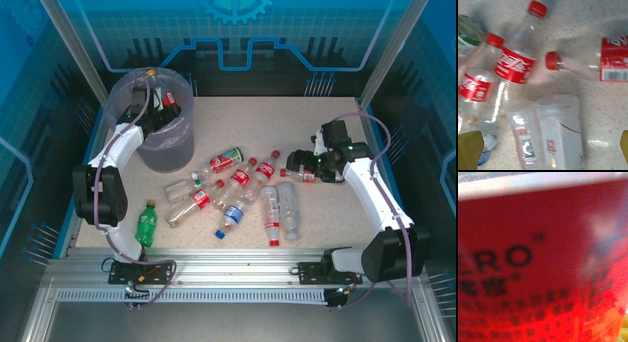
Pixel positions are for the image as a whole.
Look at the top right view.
Q1. Which is farther out, the red barcode label @ x=621, y=58 or point x=496, y=50?
A1. point x=496, y=50

Q2. What is the distance between the camera and point x=506, y=58 (inches)?
A2. 8.7

Q3. What is the depth value of point x=498, y=162 (inches)?
A3. 13.1

Q4. I need the actual distance from point x=461, y=147 to the red barcode label @ x=621, y=58, not the on-screen one. [inches]
A4. 6.7

Q5. How long would a straight line from point x=520, y=123 to point x=496, y=50 be (inches)?
A5. 6.6

Q6. Can you tell how far point x=616, y=90 is from the camera (inches)?
A6. 8.5

